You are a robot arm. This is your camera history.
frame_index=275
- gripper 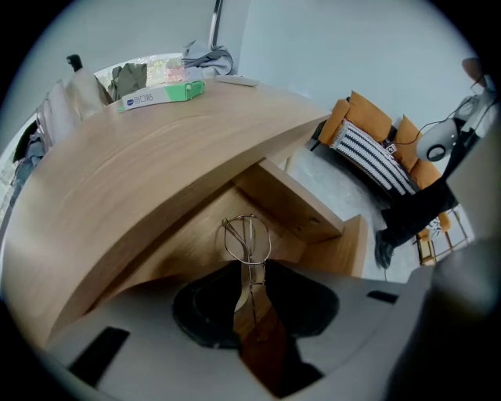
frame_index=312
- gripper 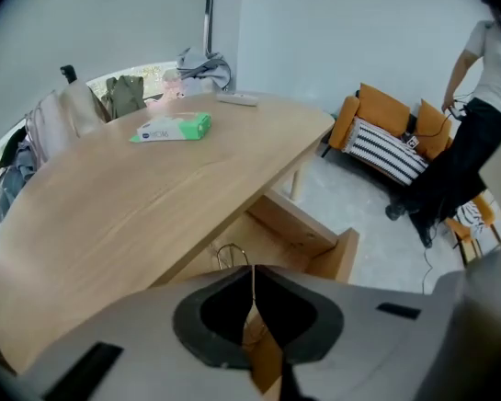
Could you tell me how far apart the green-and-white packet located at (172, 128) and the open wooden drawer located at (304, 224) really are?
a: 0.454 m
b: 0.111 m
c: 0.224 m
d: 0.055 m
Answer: c
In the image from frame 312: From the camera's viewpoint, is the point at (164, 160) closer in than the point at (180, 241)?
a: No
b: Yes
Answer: a
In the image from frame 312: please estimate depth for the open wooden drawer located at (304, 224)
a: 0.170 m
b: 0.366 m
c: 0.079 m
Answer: a
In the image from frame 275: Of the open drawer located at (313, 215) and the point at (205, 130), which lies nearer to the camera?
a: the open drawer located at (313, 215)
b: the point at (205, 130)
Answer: b
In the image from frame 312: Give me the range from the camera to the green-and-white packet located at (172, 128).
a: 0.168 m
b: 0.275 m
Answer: a
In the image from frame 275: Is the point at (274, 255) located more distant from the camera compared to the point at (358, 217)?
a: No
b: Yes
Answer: b
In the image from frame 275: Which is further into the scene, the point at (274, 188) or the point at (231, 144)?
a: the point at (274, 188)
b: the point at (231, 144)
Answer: a
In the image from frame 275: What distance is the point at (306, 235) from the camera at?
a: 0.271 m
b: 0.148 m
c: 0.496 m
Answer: b
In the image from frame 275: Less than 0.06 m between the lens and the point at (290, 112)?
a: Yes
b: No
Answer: b
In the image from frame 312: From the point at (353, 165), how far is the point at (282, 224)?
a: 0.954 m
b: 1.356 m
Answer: b
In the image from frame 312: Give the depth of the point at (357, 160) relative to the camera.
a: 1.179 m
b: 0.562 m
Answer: a
